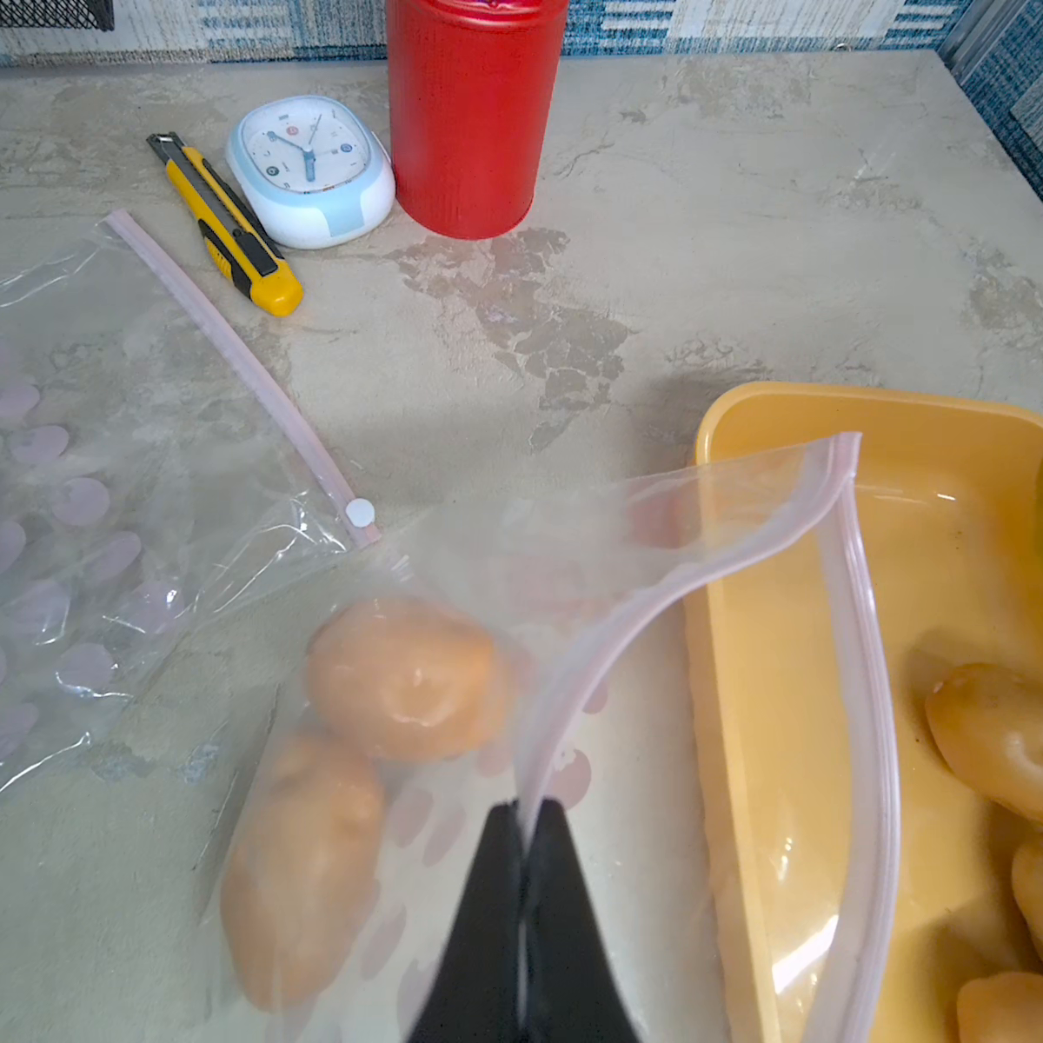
With a dark bar growing down from the image's top, would the clock located at (306,161) stay uncovered longer than the potato located at (1025,751)? -> No.
If you covered the right half of this photo with your hand, would most of the yellow tray located at (973,595) still be visible? -> No.
Which direction, left or right, would you tug the yellow tray located at (973,595) to get it farther from the middle of the image? -> Right.
With left and right reversed by mistake, which of the clock located at (306,161) or the potato located at (1025,751) would be picked as 'the one on the right'? -> The clock.
Of the clock located at (306,161) or the potato located at (1025,751), which would a right-moving sweep hit last? -> The potato.
